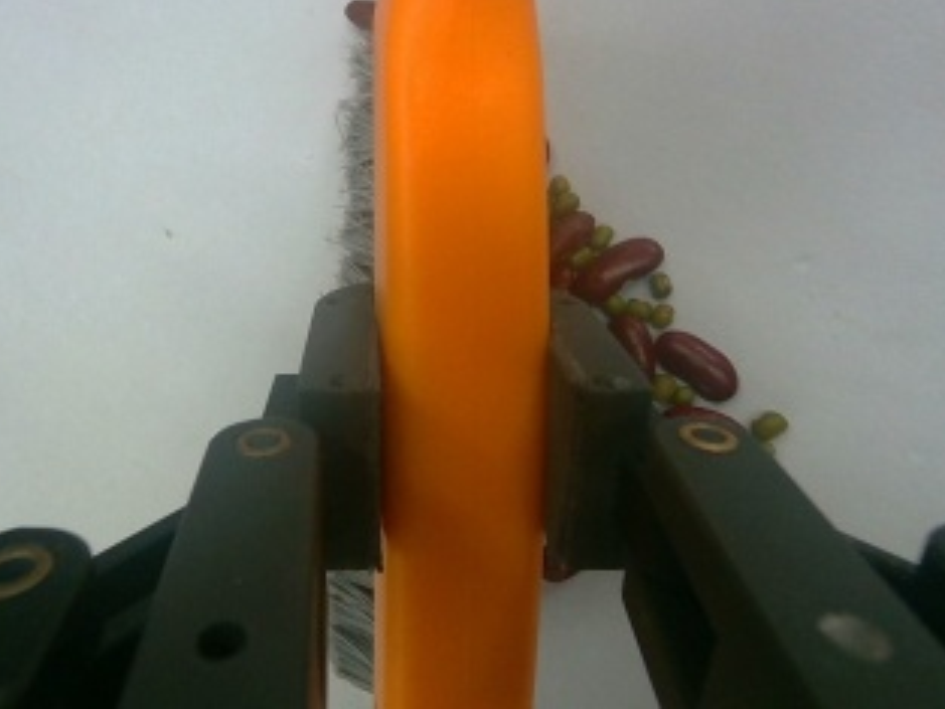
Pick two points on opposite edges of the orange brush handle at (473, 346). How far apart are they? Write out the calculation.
Physical size ≈ 2.0 cm
Opposite edges: (381, 346), (544, 346)
Size in the image = 544 − 381 = 163 px
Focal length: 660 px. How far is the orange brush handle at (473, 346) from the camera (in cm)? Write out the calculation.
Distance from the camera = focal length × physical size ÷ size in the image = 660 × 2.0 ÷ 163 = 8.1 cm
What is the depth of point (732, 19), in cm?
12.0
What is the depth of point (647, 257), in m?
0.123
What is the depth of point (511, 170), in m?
0.076
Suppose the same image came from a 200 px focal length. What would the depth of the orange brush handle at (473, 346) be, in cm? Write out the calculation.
Distance from the camera = focal length × physical size ÷ size in the image = 200 × 2.0 ÷ 163 = 2.5 cm
